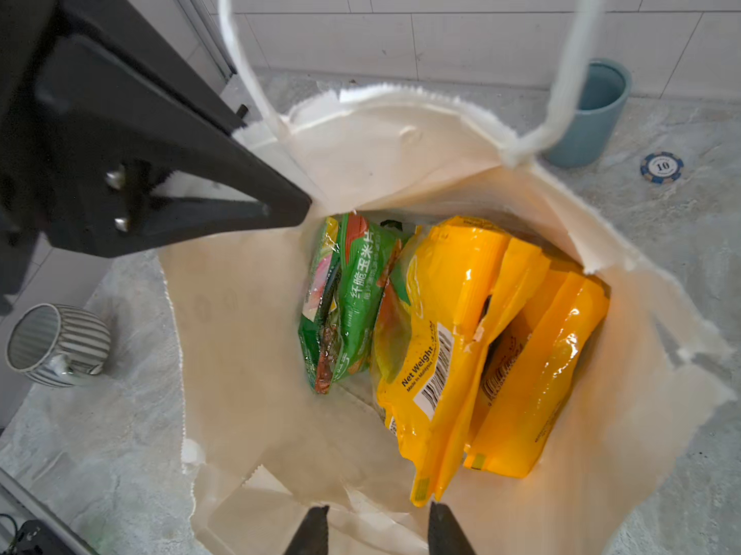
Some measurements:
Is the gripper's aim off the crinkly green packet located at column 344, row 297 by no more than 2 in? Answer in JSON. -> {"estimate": true}
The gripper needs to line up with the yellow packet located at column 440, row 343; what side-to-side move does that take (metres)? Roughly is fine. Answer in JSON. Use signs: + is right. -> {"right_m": 0.03}
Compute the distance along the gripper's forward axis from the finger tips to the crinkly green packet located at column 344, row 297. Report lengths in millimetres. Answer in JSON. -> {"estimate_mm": 177}
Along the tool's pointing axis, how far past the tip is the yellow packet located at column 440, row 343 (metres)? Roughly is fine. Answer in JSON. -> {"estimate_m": 0.09}
